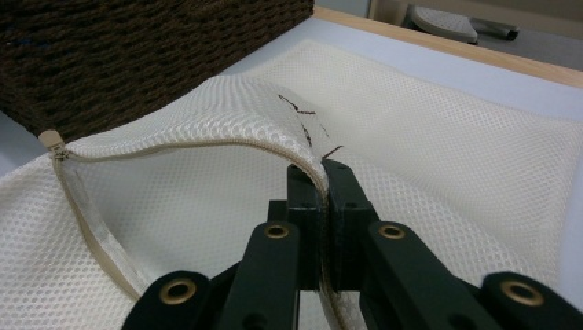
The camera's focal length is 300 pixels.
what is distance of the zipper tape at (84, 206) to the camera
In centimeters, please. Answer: The zipper tape at (84, 206) sits 17.7 cm from the camera.
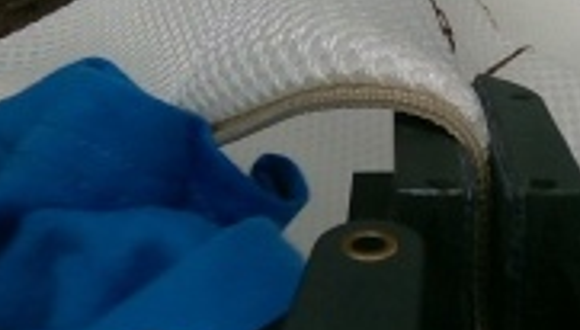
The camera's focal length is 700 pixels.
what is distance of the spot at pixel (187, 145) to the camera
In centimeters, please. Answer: The spot at pixel (187, 145) sits 12.3 cm from the camera.
